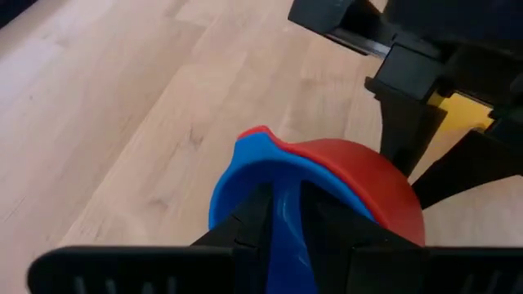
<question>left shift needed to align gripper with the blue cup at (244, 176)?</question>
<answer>Yes</answer>
